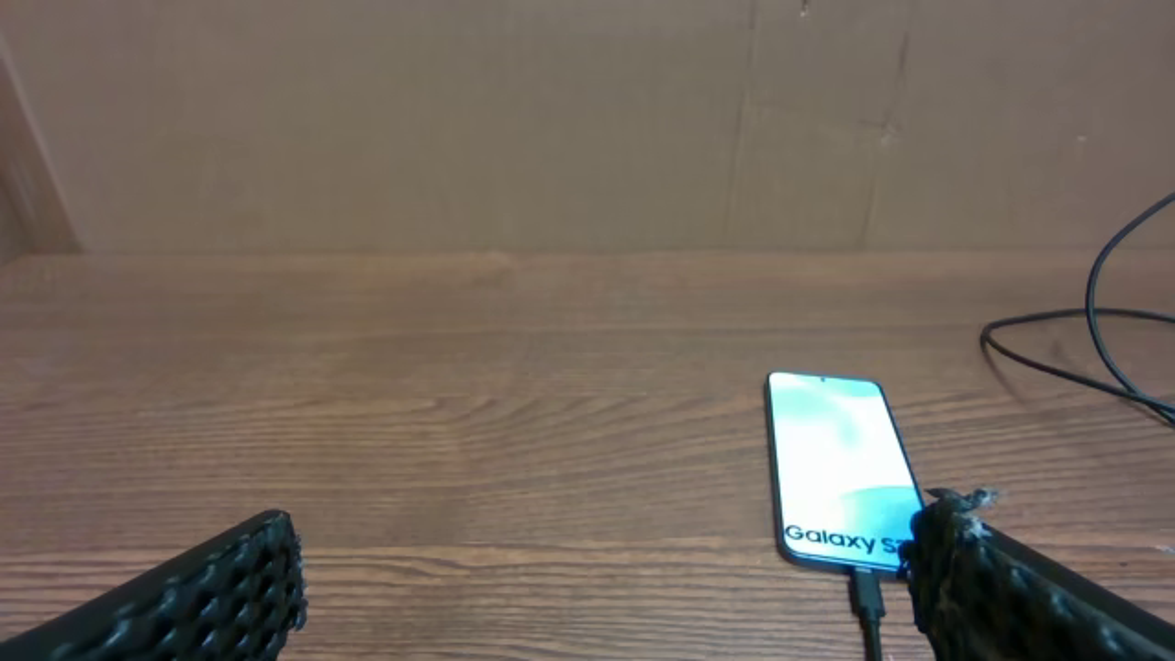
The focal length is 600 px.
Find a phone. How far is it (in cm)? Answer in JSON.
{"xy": [841, 476], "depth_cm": 32.8}
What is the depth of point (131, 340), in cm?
46.8
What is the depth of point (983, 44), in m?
0.54
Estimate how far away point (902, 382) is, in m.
0.42
